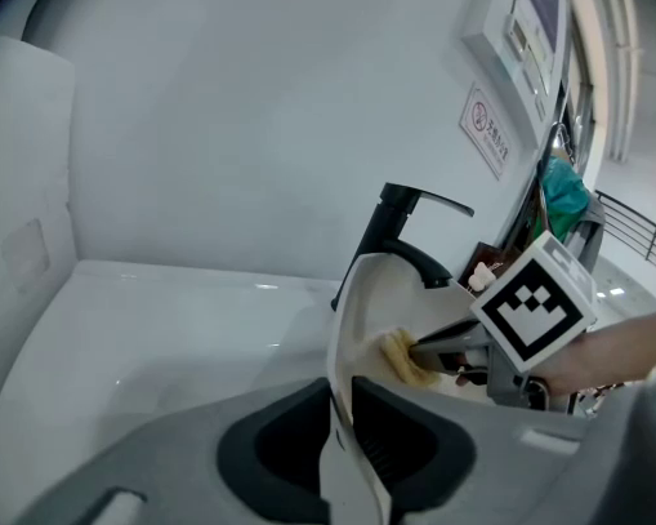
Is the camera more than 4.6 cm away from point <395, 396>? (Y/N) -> Y
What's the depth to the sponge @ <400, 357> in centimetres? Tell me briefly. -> The sponge @ <400, 357> is at a depth of 20.5 cm.
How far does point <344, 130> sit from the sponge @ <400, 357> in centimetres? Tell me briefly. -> A straight line from the sponge @ <400, 357> to point <344, 130> would be 30.5 cm long.
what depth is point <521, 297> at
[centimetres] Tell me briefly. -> Seen from the camera, point <521, 297> lies at a depth of 9.3 cm.
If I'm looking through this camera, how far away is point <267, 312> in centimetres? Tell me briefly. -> The camera sees point <267, 312> at a depth of 21.9 cm.
